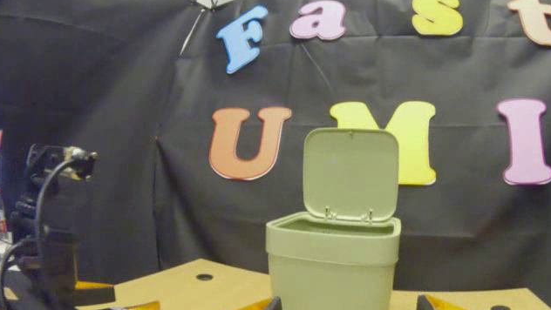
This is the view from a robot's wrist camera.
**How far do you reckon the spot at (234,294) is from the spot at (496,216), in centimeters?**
81.4 cm

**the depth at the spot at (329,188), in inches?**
21.7 in

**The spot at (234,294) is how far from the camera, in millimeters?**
702 mm

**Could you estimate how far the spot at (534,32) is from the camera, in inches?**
21.5 in

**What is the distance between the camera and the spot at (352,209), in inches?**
20.9 in

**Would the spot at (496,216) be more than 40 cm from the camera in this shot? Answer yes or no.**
yes

